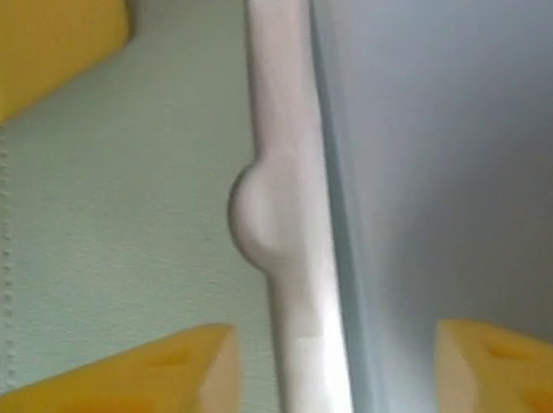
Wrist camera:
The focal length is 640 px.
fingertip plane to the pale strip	3.3 cm
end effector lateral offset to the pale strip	0.8 cm to the left
